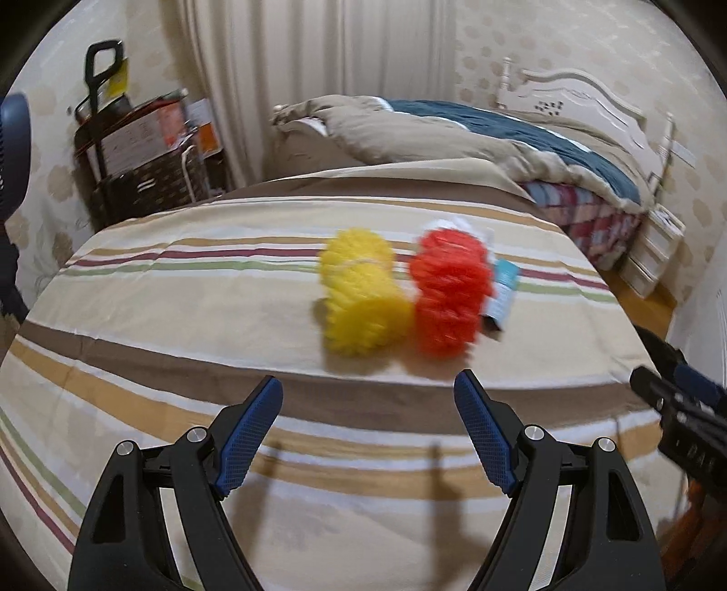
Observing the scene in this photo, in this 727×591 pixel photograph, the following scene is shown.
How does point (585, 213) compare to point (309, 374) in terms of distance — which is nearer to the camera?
point (309, 374)

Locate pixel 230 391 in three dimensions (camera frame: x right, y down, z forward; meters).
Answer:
(-0.081, 0.052, 0.147)

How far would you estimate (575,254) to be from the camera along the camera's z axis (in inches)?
10.15

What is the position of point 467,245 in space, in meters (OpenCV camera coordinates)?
(0.061, -0.035, 0.154)

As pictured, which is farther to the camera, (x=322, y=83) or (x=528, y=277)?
(x=322, y=83)

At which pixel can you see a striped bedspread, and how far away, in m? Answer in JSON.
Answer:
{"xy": [181, 309], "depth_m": 0.194}

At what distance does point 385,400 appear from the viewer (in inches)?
5.80

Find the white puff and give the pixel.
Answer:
(450, 224)

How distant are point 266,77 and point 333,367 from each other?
193.0 centimetres

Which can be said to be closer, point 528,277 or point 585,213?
point 528,277

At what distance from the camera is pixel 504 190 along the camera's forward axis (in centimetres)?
32.0

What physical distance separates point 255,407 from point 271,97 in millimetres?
1957

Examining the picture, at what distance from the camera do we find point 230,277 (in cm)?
22.1

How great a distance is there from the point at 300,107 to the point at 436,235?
3.836 ft

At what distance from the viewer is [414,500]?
4.24 inches

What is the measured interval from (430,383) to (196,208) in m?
0.356

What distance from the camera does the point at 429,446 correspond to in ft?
0.421

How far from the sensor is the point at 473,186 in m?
0.322

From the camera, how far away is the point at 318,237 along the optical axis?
0.262 metres

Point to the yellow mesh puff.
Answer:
(358,295)

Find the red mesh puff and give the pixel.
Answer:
[450, 295]
